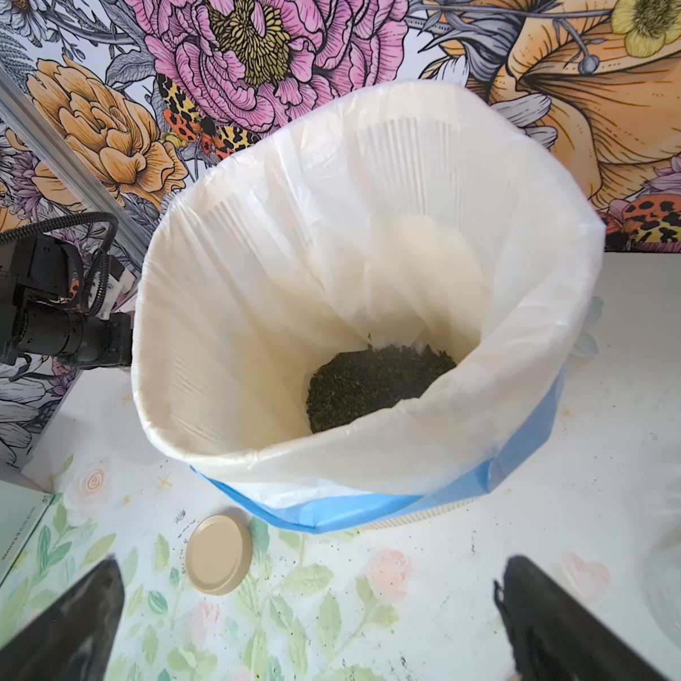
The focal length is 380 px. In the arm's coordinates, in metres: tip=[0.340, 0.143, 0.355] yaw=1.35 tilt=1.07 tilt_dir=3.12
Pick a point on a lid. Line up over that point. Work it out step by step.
Lid: at (221, 545)
Where the gripper would land: (436, 607)
Gap right in the image ~ -0.236 m
Gap up in the image ~ 0.060 m
Image right, in the arm's axes = (cos(yaw), sin(yaw)) = (cos(1.35), sin(1.35)) = (0.219, 0.976)
Image up, in the arm's axes = (-sin(yaw), cos(yaw)) = (-0.976, 0.219)
Move = gap right * image right + gap up * image up = -0.236 * (0.219, 0.976) + 0.060 * (-0.976, 0.219) = (-0.110, -0.217) m
Goal = tip + move = (0.340, 0.143) + (-0.110, -0.217) = (0.230, -0.074) m
Distance to move = sqrt((-0.110)**2 + (-0.217)**2) = 0.243 m
Lined up before moving (within 0.02 m)? 0.243 >= 0.02, so no
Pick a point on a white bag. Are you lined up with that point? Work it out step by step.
White bag: at (398, 223)
Where the gripper would land: (436, 607)
Gap right in the image ~ 0.030 m (as if seen from straight overhead; perspective puts the point's pixel left of the landing spot)
Gap up in the image ~ 0.272 m
Image right, in the arm's axes = (cos(yaw), sin(yaw)) = (cos(1.35), sin(1.35)) = (0.219, 0.976)
Image up, in the arm's axes = (-sin(yaw), cos(yaw)) = (-0.976, 0.219)
Move = gap right * image right + gap up * image up = 0.030 * (0.219, 0.976) + 0.272 * (-0.976, 0.219) = (-0.259, 0.089) m
Goal = tip + move = (0.340, 0.143) + (-0.259, 0.089) = (0.081, 0.232) m
Distance to move = sqrt((-0.259)**2 + 0.089**2) = 0.274 m
Lined up (within 0.02 m)? 0.274 >= 0.02, so no
